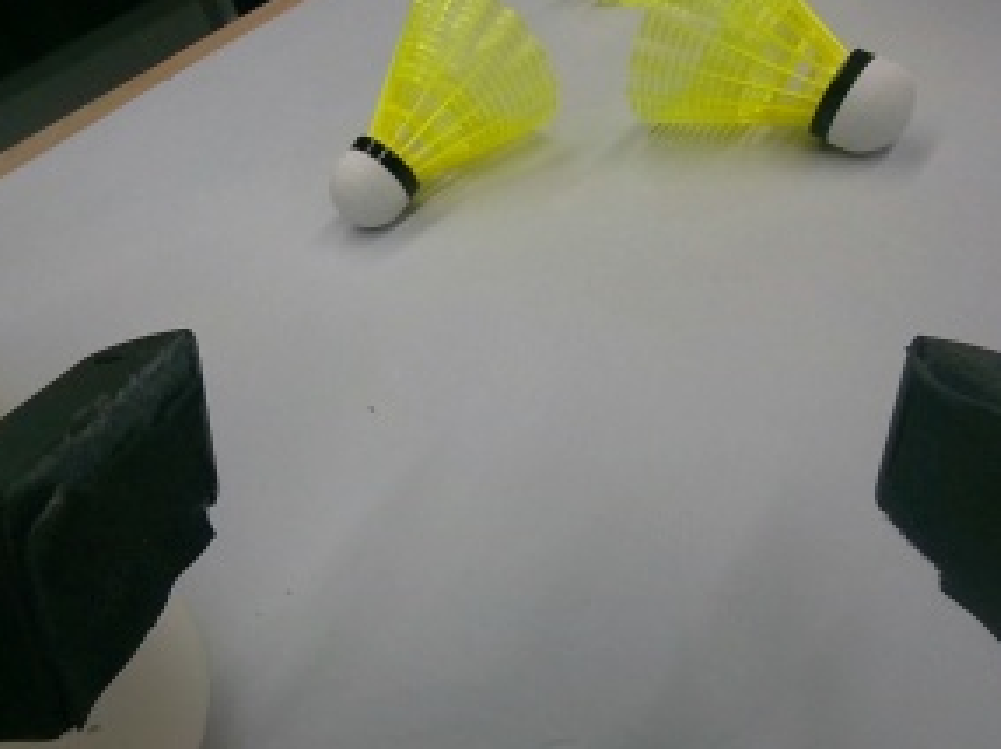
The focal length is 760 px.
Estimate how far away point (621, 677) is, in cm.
13.7
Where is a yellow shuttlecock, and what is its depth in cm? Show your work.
Location: (743, 64)
Edges: (637, 42), (911, 78)
Size in pixels = sqrt((911 - 637)**2 + (78 - 42)**2) = 276 px
Physical size ~ 8.1 cm
Depth = focal length * physical size / size in pixels = 760 * 8.1 / 276 = 22.3 cm
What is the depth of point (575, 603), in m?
0.15
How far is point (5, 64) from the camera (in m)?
1.50
